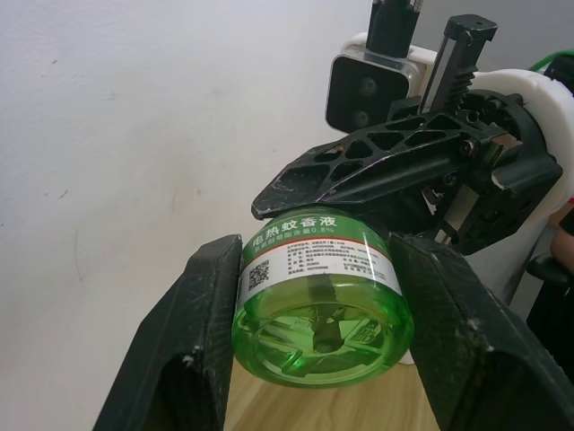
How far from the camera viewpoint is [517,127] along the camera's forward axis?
0.370ft

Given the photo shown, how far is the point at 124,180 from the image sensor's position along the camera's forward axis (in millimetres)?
191

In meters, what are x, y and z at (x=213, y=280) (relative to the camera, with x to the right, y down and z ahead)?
(-0.015, 0.013, 0.072)

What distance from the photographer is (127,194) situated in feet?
0.64

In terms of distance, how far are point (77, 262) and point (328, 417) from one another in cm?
23.2

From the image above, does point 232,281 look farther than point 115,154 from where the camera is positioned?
No

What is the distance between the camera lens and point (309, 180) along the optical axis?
0.10 metres

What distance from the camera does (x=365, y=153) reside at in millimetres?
105

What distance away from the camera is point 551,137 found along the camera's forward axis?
0.382ft

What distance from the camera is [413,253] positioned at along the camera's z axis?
0.08 m

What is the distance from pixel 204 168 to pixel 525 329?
8.81 inches

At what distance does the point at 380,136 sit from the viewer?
0.11 meters

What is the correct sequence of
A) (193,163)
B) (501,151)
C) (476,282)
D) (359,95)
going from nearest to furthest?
(476,282)
(501,151)
(359,95)
(193,163)

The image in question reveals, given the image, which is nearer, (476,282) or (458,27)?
(476,282)

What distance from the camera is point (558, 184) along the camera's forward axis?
0.12 m

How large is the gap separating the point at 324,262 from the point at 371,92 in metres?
0.11

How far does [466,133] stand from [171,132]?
0.548ft

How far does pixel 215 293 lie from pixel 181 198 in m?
0.18

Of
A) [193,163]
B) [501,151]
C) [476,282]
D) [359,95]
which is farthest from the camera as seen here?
[193,163]

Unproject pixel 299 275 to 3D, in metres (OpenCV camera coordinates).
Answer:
(0.002, 0.012, 0.071)

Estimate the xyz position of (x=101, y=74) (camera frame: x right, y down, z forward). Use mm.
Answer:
(-88, -66, 165)
